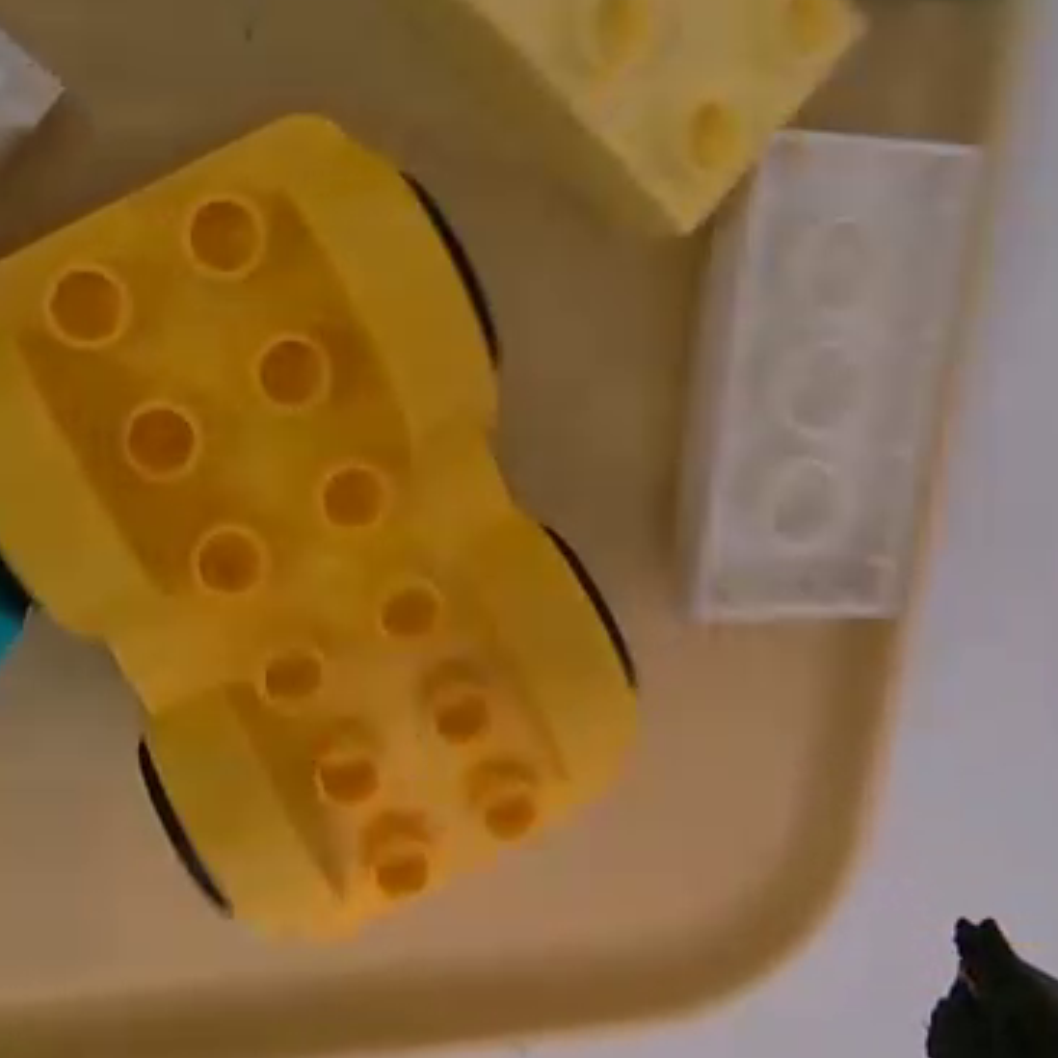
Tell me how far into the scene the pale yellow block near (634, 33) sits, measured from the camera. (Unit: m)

Around 0.124 meters.

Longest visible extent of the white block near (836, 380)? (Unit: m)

About 0.065 meters.

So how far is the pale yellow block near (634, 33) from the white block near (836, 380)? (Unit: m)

About 0.056 meters apart.

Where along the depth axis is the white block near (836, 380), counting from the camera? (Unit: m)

0.154 meters or so.

